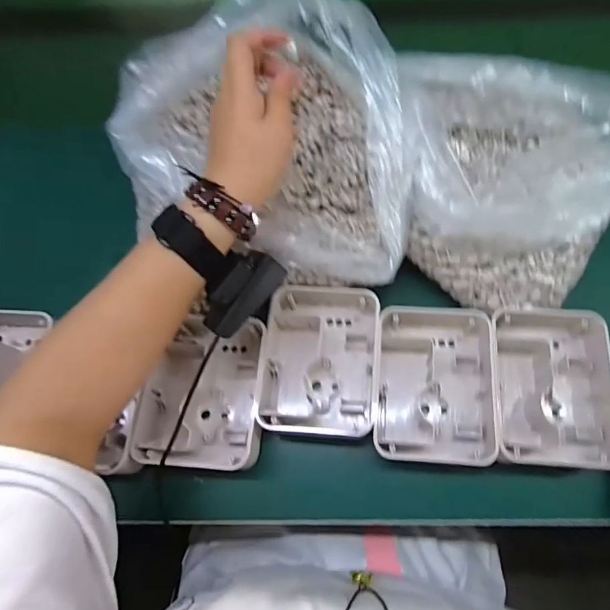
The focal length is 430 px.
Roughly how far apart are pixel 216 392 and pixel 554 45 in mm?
748

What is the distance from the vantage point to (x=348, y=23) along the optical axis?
35.8 cm

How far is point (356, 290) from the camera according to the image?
0.39 meters

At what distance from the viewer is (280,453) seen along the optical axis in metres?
0.40

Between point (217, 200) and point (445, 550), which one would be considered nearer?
point (217, 200)

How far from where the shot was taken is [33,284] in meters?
0.81

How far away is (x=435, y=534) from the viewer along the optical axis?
1.430ft

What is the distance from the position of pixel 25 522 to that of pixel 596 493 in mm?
404

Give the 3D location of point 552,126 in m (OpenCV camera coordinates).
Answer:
(0.243, -0.176, 0.402)

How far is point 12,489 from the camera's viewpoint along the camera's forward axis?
24.1 centimetres

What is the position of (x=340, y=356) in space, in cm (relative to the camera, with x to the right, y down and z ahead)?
(3.5, 4.9, 41.0)

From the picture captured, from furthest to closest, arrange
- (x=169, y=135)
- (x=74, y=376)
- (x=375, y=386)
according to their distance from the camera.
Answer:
(x=169, y=135)
(x=375, y=386)
(x=74, y=376)

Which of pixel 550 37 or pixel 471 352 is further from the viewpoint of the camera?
pixel 550 37

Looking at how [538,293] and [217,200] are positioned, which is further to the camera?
[538,293]

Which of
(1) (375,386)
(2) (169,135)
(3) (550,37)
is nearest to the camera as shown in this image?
(1) (375,386)

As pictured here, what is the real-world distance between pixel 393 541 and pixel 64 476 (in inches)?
12.13

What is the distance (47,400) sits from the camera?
0.915 ft

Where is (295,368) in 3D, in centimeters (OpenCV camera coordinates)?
(-0.7, 6.1, 41.1)

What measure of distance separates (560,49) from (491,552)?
2.459 feet

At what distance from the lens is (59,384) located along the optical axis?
282mm

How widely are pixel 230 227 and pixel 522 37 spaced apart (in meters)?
0.69

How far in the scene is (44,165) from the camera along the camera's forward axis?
31.16 inches
